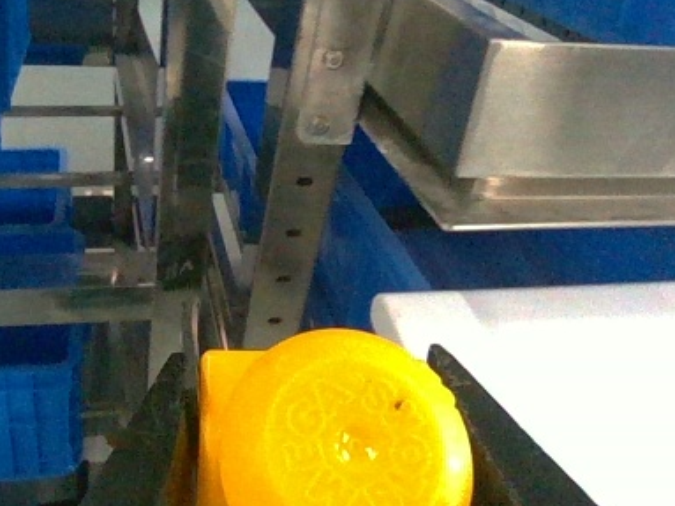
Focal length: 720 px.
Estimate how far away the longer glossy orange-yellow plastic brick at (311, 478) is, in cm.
7.4
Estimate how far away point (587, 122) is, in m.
0.350
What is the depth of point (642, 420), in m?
0.391
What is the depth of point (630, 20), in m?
0.384
